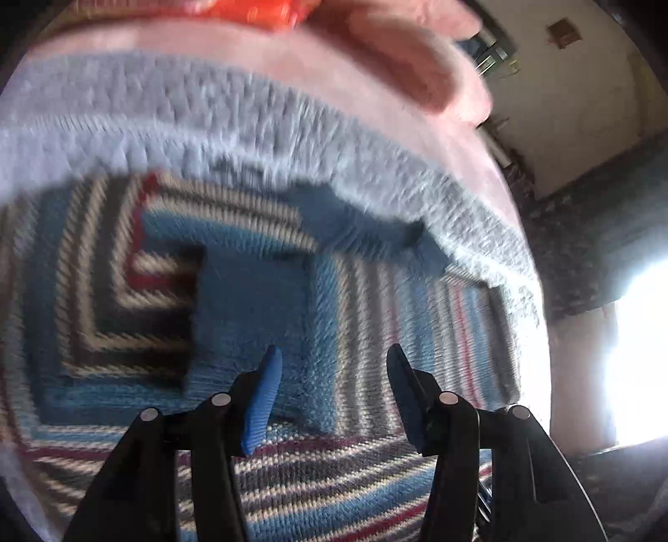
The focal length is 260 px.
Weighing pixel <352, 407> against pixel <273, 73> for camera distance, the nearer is pixel <352, 407>.
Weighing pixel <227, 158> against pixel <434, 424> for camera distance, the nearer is pixel <434, 424>.
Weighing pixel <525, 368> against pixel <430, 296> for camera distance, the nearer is pixel <430, 296>.
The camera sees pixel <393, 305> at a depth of 227 mm.
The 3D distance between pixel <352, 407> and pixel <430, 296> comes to 145 mm.
